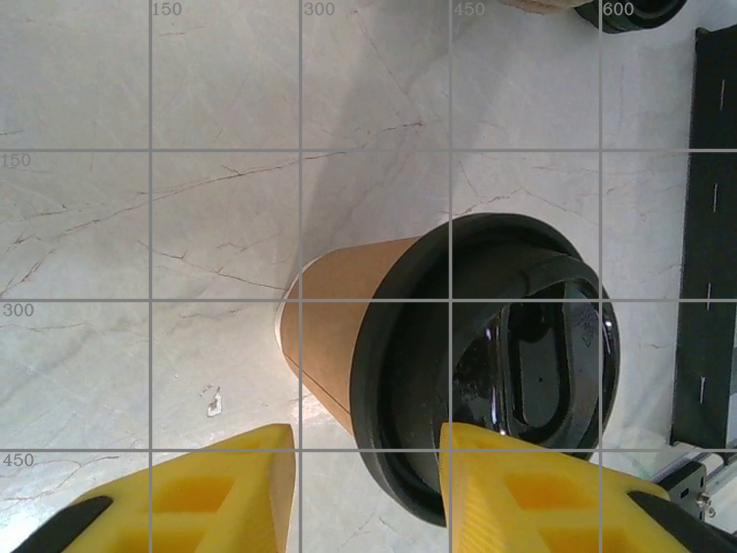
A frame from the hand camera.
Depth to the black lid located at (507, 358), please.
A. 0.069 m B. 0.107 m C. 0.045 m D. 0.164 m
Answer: B.
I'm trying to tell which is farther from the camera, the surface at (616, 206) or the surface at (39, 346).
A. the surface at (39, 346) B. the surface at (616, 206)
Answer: B.
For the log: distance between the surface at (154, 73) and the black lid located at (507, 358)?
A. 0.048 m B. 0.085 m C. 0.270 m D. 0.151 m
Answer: D.
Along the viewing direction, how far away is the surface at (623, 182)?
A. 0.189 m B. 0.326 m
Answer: B.
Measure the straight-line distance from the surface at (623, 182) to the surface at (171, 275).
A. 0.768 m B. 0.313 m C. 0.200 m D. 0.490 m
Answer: B.
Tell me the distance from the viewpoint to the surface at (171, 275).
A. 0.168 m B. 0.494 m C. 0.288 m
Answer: A.
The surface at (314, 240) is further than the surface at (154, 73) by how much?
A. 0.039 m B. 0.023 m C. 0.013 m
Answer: A.
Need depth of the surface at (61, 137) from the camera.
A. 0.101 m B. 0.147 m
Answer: B.
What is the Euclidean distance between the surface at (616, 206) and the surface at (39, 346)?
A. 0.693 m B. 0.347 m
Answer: B.
